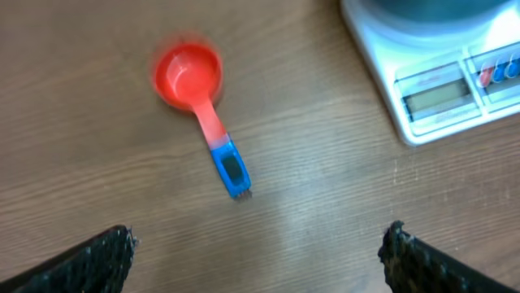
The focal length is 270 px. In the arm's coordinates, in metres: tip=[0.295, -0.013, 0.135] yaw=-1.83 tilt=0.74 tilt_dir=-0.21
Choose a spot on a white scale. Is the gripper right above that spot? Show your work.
White scale: at (444, 72)
Spot straight below the gripper: (266, 230)
Gap right in the picture ≈ 0.166 m
Gap up in the picture ≈ 0.141 m
Picture right, in the arm's axes = (cos(yaw), sin(yaw)) = (cos(-1.83), sin(-1.83)) = (-0.256, -0.967)
Picture up, in the arm's axes = (-sin(yaw), cos(yaw)) = (0.967, -0.256)
Move = gap right * picture right + gap up * picture up = 0.166 * (-0.256, -0.967) + 0.141 * (0.967, -0.256) = (0.094, -0.197) m
New position = tip + move = (0.295, -0.013) + (0.094, -0.197) = (0.389, -0.210) m
Distance to move = sqrt(0.094^2 + (-0.197)^2) = 0.218 m
Lined up (within 0.02 m)? 0.218 >= 0.02, so no
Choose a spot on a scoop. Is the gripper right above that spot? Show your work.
Scoop: at (188, 68)
Spot straight below the gripper: (266, 230)
Gap right in the picture ≈ -0.077 m
Gap up in the picture ≈ 0.152 m
Picture right, in the arm's axes = (cos(yaw), sin(yaw)) = (cos(-1.83), sin(-1.83)) = (-0.256, -0.967)
Picture up, in the arm's axes = (-sin(yaw), cos(yaw)) = (0.967, -0.256)
Move = gap right * picture right + gap up * picture up = -0.077 * (-0.256, -0.967) + 0.152 * (0.967, -0.256) = (0.167, 0.036) m
New position = tip + move = (0.295, -0.013) + (0.167, 0.036) = (0.462, 0.023) m
Distance to move = sqrt(0.167^2 + 0.036^2) = 0.171 m
Lined up (within 0.02 m)? 0.171 >= 0.02, so no
